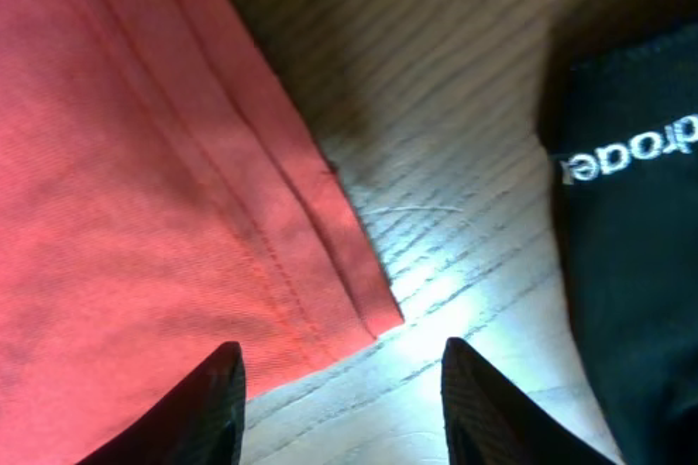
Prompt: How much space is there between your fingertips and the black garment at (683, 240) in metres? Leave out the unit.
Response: 0.095

